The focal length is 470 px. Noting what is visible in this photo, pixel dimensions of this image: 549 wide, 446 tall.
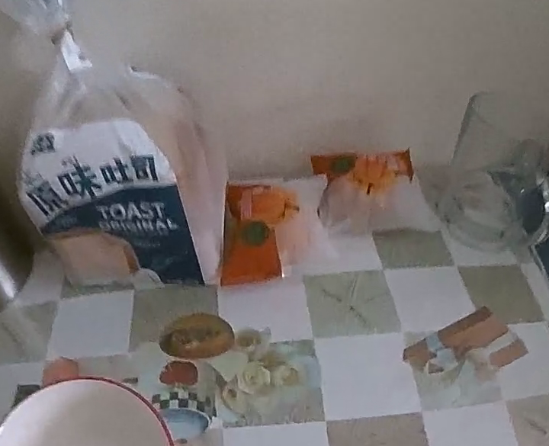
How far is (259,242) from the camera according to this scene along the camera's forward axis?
13.90 inches

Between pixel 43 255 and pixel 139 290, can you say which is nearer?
pixel 139 290

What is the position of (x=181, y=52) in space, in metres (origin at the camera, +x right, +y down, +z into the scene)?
(-0.069, -0.142, 0.360)

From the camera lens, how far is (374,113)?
42.0cm

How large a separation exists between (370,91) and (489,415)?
0.280 m

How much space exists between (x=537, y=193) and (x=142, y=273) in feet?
1.030

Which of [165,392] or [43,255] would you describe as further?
[43,255]

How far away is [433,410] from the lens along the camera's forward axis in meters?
0.286

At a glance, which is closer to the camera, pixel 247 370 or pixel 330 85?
pixel 247 370

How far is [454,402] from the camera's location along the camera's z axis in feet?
0.952

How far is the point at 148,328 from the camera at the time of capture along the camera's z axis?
0.335 meters

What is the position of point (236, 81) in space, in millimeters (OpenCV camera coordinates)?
(-28, -121, 386)

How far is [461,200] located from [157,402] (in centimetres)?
31.2

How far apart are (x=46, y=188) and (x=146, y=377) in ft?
0.488

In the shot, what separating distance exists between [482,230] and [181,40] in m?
0.295

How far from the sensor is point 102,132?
0.273 meters

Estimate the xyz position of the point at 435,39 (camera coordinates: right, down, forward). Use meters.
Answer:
(0.142, -0.168, 0.375)

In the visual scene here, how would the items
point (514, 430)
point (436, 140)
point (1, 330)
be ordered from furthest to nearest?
point (436, 140), point (1, 330), point (514, 430)

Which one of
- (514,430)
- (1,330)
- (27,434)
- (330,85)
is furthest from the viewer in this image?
(330,85)

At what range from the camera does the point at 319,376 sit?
0.306m

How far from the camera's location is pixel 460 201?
408 mm

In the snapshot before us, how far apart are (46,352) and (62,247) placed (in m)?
0.084

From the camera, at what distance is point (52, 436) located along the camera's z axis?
23.3 cm
